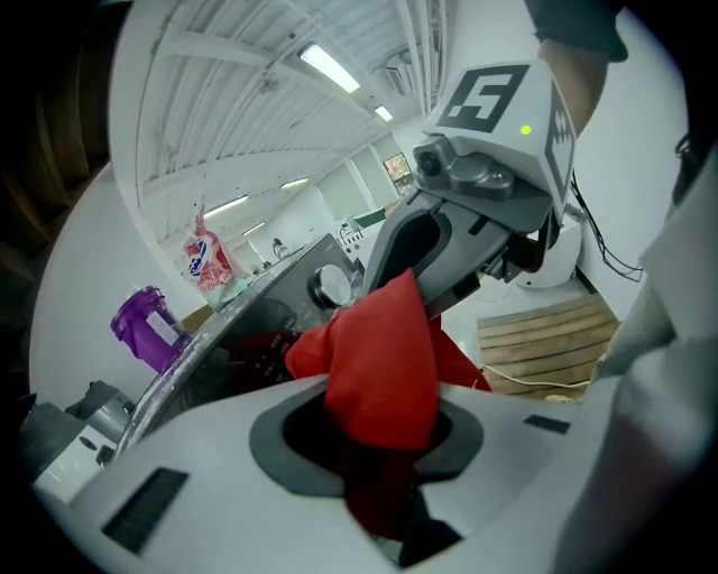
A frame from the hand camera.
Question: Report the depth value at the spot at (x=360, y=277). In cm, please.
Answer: 31.4 cm

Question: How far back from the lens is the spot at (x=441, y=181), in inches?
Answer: 3.8 in

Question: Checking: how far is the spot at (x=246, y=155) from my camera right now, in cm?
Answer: 201.1 cm

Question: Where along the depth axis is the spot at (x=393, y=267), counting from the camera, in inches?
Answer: 5.0 in

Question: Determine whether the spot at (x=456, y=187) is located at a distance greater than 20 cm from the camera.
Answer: no

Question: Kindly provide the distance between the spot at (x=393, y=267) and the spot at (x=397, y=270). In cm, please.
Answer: 0.5 cm

